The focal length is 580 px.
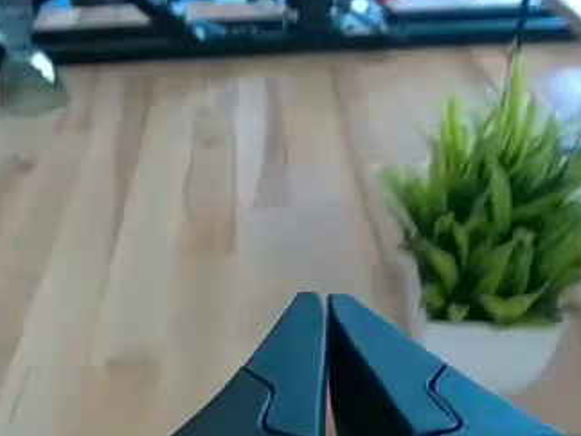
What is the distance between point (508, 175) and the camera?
0.248m

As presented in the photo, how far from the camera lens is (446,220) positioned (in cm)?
25.0

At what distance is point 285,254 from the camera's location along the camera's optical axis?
41.3 centimetres

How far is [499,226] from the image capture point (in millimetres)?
246

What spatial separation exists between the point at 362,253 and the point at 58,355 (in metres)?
0.209

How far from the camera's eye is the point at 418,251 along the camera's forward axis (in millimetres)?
267

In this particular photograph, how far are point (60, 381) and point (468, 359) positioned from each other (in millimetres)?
226

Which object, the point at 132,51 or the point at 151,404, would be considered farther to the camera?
the point at 132,51

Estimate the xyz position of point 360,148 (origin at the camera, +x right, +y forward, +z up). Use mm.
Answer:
(62, 519, 61)

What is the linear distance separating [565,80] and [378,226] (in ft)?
1.055

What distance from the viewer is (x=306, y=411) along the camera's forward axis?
0.064m

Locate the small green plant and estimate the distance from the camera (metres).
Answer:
[509,229], 0.248 metres

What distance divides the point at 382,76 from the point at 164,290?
36.3 cm

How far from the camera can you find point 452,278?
255 millimetres

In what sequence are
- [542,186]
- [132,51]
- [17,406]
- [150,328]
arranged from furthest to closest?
[132,51] > [150,328] > [17,406] > [542,186]

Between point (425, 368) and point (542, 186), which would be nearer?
point (425, 368)

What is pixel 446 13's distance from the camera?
2.351ft

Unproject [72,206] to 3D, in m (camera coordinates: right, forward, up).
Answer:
(-0.173, 0.463, 0.009)
